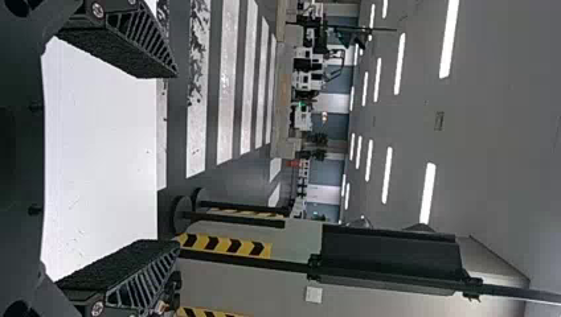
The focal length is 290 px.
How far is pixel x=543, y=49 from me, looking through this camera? about 213.4 cm
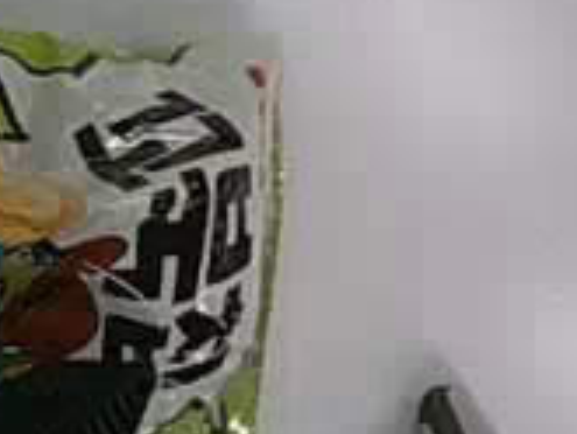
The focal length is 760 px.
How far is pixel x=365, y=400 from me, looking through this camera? about 39.7 cm
